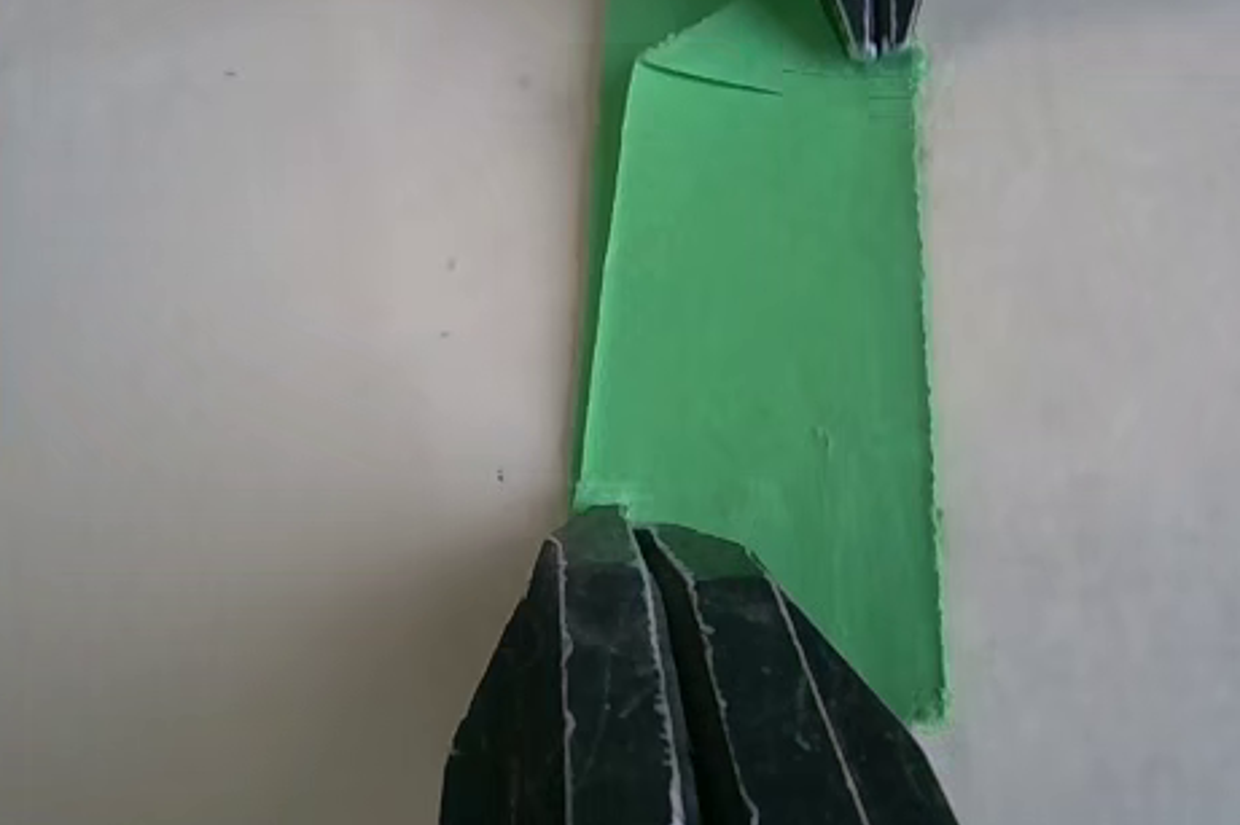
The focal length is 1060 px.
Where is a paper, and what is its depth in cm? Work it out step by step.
Pixel: (757, 391)
Endpoints: (602, 259), (919, 247)
Apparent size = sqrt((919 - 602)**2 + (259 - 247)**2) = 317 px
Physical size ~ 3.4 cm
Depth = focal length * physical size / apparent size = 1060 * 3.4 / 317 = 11.4 cm
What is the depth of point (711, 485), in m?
0.10
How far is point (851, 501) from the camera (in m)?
0.10
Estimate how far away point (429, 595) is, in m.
0.10
